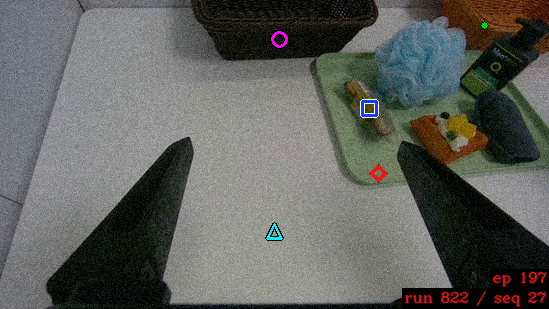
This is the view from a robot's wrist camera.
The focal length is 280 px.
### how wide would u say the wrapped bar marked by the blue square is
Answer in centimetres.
About 4.3 centimetres across.

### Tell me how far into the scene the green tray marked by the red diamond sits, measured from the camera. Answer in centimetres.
40.8 centimetres or so.

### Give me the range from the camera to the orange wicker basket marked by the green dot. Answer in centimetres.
48.8 centimetres.

